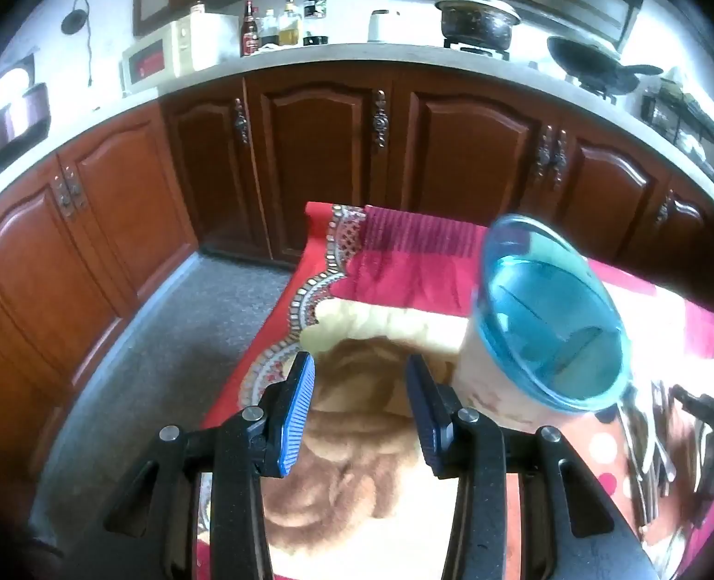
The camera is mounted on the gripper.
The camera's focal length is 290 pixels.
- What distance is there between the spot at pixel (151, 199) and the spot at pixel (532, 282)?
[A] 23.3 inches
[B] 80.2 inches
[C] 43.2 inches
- C
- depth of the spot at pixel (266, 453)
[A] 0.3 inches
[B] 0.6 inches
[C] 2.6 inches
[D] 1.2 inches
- C
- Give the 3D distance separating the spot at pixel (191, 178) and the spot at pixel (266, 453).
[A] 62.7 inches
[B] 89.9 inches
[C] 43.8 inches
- C
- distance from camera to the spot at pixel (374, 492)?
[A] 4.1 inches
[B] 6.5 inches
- B
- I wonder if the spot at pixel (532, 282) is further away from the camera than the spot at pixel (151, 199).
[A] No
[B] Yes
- A
